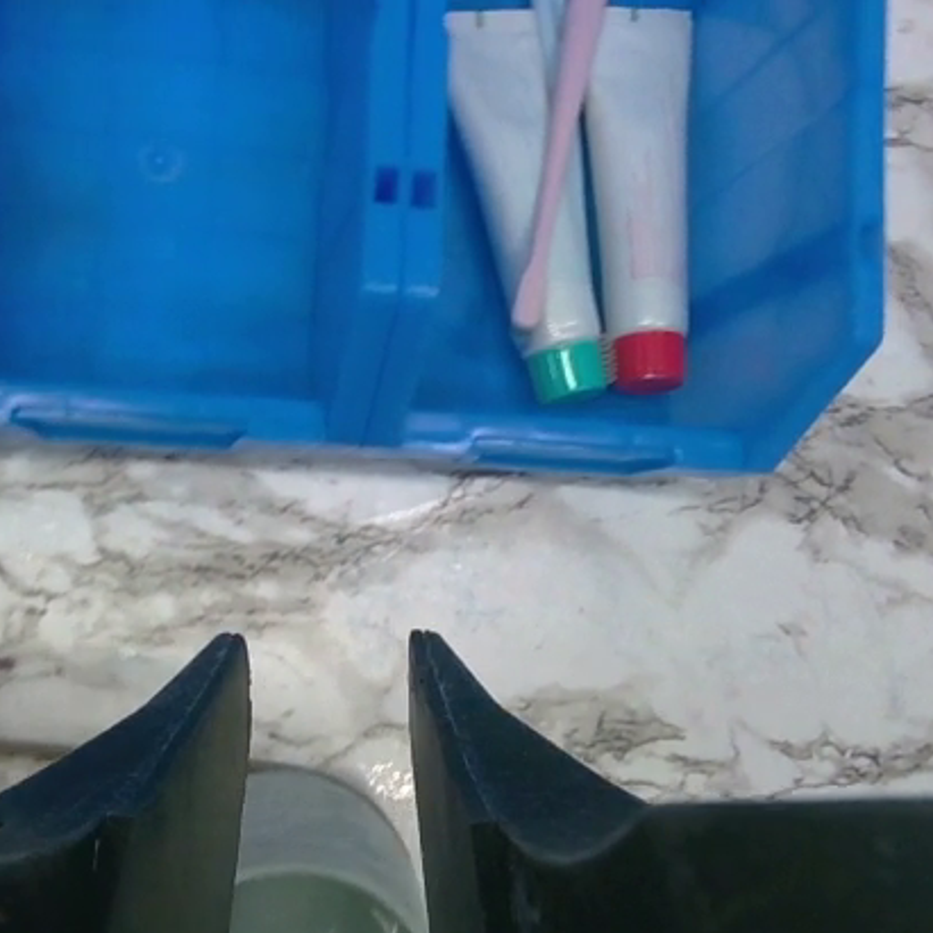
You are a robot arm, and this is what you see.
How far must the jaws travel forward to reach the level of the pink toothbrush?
20.8 cm
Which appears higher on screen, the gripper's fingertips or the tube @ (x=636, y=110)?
the tube @ (x=636, y=110)
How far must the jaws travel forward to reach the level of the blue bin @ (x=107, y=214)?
23.5 cm
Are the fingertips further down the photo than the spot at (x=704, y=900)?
no
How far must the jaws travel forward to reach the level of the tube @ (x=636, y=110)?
27.9 cm
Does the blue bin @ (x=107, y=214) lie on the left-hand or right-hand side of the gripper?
left
